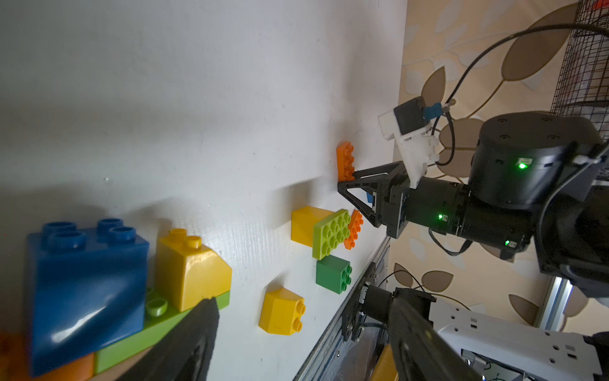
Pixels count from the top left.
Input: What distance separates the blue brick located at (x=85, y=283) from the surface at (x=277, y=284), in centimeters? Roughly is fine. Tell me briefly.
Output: The distance of the blue brick located at (x=85, y=283) from the surface at (x=277, y=284) is about 17cm.
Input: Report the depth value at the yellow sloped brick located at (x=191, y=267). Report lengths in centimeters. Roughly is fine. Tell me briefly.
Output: From the viewpoint of this photo, the yellow sloped brick located at (x=191, y=267) is 11cm away.
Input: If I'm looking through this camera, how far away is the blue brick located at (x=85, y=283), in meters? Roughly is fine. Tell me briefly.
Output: Measured from the camera, the blue brick located at (x=85, y=283) is 0.08m away.
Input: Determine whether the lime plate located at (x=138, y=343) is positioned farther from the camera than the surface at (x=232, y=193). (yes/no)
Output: no
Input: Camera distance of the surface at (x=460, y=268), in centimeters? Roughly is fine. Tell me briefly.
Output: From the viewpoint of this photo, the surface at (x=460, y=268) is 65cm away.
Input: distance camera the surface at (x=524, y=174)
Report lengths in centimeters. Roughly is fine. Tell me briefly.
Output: The camera is separated from the surface at (x=524, y=174) by 18cm.
